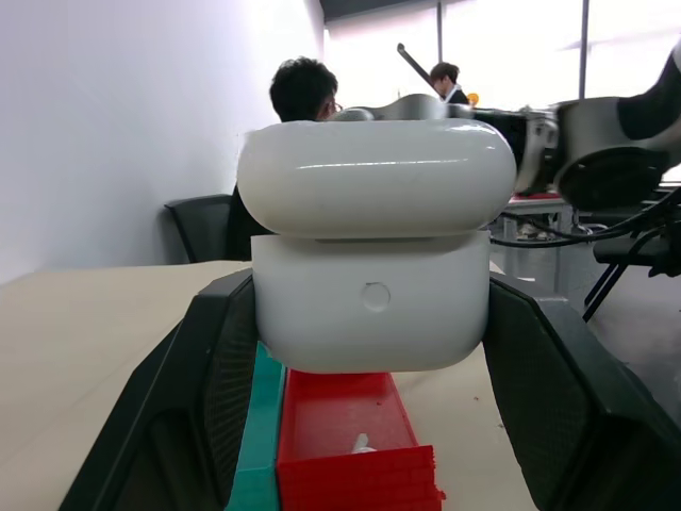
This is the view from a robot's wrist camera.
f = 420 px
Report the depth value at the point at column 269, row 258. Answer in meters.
0.09m.

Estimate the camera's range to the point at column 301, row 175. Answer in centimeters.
8cm.

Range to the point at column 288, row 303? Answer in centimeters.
9cm.

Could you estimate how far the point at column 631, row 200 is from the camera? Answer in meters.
0.31m.

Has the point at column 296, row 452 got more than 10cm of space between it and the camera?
Yes.

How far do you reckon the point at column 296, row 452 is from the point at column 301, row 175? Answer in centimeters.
21cm.

